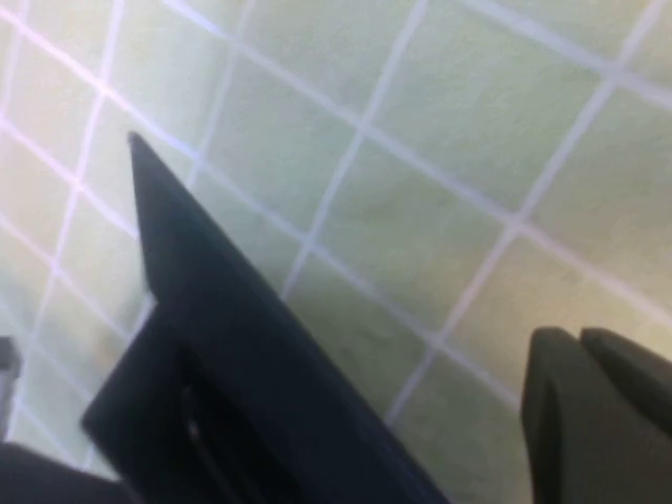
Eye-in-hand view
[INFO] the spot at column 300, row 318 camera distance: 20 cm
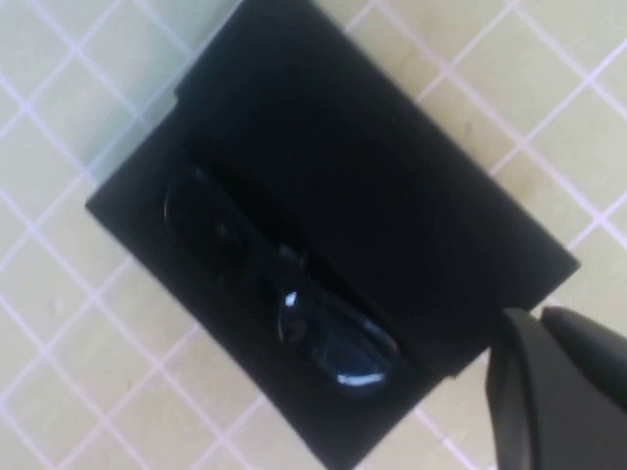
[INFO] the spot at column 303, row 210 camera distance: 24 cm
